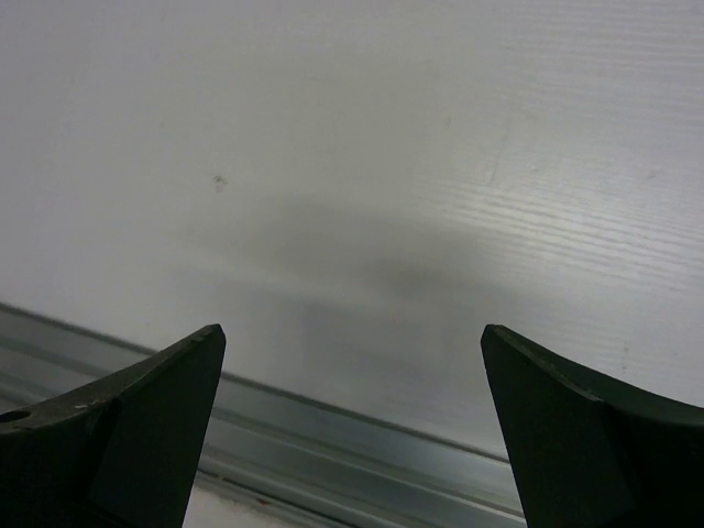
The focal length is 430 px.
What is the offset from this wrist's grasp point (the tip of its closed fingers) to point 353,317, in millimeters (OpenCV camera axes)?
(0, 5, 98)

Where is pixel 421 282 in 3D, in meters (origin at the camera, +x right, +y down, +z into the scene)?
(0.035, 0.008, 0.236)

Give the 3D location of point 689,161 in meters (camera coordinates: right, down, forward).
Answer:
(0.156, -0.050, 0.201)

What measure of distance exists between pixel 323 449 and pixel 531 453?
17.4cm

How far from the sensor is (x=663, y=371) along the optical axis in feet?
0.69

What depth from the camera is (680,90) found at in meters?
0.20

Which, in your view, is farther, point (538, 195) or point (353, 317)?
point (353, 317)

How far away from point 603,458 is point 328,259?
18.6 centimetres

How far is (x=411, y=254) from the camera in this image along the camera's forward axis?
236mm

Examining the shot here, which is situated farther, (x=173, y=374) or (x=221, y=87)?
(x=221, y=87)

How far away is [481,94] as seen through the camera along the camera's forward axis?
222 millimetres

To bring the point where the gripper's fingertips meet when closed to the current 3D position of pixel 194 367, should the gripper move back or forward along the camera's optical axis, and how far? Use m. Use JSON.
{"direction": "back", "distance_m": 0.025}

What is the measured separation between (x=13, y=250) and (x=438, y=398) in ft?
1.02

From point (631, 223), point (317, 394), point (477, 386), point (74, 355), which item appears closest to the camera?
point (631, 223)

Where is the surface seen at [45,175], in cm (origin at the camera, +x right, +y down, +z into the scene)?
(-21.5, -6.3, 29.5)

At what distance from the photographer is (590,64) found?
0.21 meters

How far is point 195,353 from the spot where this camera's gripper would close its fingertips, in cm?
5.1

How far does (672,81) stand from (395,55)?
5.27 inches

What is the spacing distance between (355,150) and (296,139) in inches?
1.42

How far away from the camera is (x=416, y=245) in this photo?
0.23 metres

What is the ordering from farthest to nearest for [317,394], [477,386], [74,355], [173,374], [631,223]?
[74,355], [317,394], [477,386], [631,223], [173,374]

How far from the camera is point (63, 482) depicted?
70 millimetres

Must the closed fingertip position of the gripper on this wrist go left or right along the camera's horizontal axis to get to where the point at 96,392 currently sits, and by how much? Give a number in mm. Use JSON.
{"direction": "left", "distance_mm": 53}

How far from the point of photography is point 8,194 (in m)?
0.30

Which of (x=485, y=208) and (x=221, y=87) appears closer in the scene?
(x=485, y=208)

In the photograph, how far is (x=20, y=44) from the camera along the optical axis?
0.29 metres

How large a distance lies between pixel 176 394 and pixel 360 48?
203 mm
